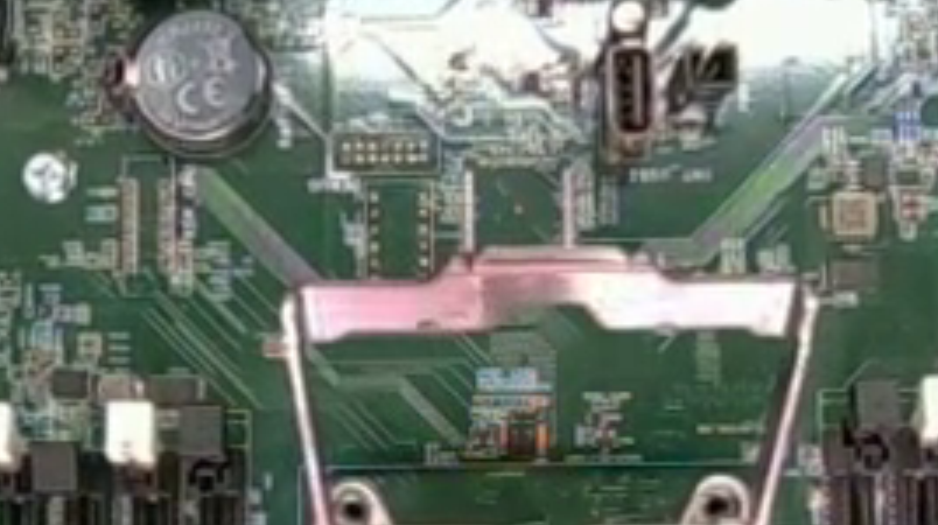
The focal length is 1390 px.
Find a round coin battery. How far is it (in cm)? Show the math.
Location: (183, 75)
Edges: (147, 31), (253, 137)
Size in pixels = √((253 - 147)² + (137 - 31)²) = 150 px
True size ≈ 2.3 cm
Depth = focal length · true size / size in pixels = 1390 · 2.3 / 150 = 21.3 cm
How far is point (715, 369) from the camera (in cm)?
21.1
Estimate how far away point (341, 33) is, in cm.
21.6
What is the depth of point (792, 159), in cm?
21.3
